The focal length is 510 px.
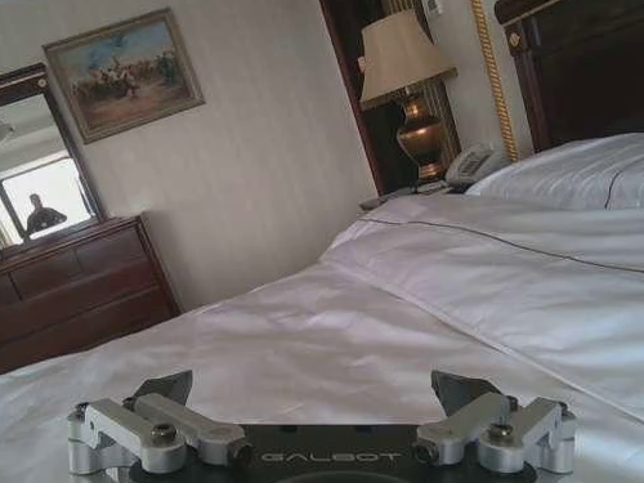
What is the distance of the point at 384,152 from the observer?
3489mm

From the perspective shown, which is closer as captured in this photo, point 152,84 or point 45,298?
point 45,298

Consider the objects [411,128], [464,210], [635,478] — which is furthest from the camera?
[411,128]

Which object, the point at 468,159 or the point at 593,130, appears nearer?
the point at 593,130

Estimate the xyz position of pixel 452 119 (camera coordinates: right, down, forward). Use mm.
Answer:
(609, -571, 2434)

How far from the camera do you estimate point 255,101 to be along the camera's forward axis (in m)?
3.339

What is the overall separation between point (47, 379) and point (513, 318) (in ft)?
3.622

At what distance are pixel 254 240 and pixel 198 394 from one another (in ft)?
8.579

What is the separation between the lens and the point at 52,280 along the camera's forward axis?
2.654 meters

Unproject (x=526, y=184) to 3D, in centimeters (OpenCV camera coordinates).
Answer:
(57.0, -15.7, 145.8)

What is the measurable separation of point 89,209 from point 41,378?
2050 millimetres

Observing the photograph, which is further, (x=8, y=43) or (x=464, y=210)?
(x=8, y=43)

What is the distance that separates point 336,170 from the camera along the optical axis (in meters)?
3.540

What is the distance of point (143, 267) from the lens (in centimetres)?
279.1

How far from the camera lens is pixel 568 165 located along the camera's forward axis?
1.402 m

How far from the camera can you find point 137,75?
3.105 m

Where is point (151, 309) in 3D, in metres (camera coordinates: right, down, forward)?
(-0.977, 0.392, 2.824)

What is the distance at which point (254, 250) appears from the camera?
3437 mm

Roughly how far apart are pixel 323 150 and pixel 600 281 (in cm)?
294.1

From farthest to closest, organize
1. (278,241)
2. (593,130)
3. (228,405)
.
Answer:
1. (278,241)
2. (593,130)
3. (228,405)

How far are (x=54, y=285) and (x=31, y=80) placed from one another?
1.228 meters

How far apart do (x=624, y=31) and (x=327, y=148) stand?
2.194m

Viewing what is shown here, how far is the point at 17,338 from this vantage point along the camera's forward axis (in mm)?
2623
